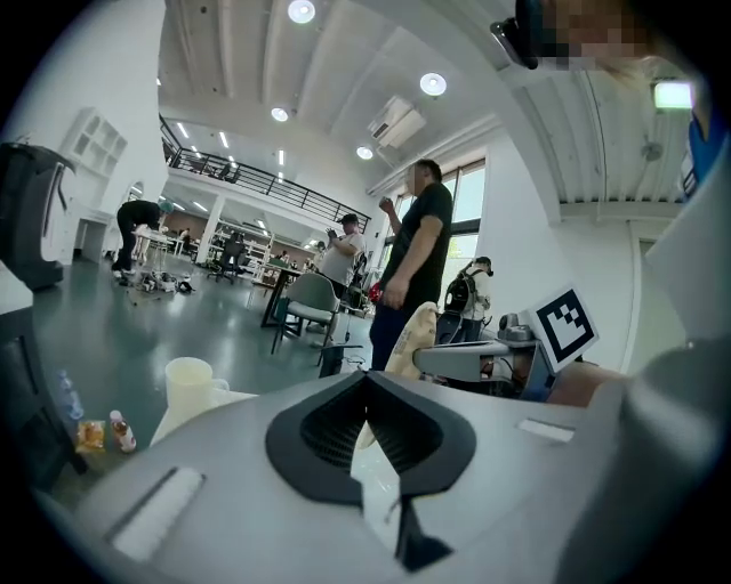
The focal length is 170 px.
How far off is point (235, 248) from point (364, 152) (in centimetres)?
455.8

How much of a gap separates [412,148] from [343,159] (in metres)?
2.75

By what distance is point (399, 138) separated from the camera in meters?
4.01

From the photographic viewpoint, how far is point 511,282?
2.03 meters

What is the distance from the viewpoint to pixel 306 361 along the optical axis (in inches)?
58.20

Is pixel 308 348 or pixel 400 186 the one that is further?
pixel 400 186

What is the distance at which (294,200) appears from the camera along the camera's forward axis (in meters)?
5.39

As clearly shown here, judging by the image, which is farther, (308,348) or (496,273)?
(496,273)

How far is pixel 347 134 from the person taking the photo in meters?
4.90

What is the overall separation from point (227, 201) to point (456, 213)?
757.2 centimetres

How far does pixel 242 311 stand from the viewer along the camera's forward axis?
2.10 m

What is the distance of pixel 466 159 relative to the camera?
3217 mm

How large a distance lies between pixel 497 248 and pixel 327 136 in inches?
274.01

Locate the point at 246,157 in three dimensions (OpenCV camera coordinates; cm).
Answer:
(-557.4, -611.6, 601.6)

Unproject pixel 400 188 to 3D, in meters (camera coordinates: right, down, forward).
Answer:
(1.231, -3.401, 5.400)

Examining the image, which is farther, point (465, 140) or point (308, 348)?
point (465, 140)

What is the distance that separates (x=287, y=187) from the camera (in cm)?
533.8
